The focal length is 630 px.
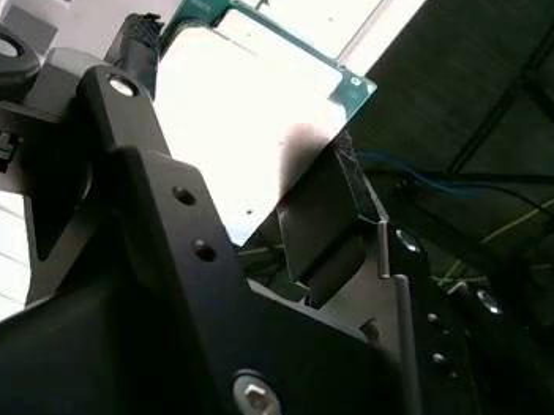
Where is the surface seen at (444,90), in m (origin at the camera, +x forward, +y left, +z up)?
(1.320, -0.330, 0.234)

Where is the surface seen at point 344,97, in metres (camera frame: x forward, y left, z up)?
(0.147, -0.015, 0.025)

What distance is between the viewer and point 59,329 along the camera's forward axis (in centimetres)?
7.0

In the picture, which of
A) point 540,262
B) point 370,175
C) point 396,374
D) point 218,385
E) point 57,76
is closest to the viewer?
point 218,385

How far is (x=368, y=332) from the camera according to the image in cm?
10.9

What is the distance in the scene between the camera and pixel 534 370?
117 mm

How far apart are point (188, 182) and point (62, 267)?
0.025 meters

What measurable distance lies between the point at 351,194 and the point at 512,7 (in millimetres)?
1222

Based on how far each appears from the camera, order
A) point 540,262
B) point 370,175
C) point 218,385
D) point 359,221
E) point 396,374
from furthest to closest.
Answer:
1. point 540,262
2. point 370,175
3. point 359,221
4. point 396,374
5. point 218,385

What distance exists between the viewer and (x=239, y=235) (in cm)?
16.3

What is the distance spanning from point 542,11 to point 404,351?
129.9cm

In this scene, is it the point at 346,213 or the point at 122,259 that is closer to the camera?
the point at 122,259

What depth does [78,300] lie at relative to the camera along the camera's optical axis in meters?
0.076

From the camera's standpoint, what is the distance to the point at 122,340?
0.244 ft

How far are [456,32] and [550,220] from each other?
1.799 feet

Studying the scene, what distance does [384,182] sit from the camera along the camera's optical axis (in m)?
1.428

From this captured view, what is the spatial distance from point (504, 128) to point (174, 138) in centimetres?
132.5

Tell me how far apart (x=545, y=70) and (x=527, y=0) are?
0.155m

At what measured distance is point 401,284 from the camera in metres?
0.112

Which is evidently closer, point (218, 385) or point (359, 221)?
point (218, 385)

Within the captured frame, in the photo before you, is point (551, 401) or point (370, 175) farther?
point (370, 175)

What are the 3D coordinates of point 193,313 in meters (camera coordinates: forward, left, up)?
(0.072, 0.010, -0.012)

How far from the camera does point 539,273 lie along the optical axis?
1.645 metres
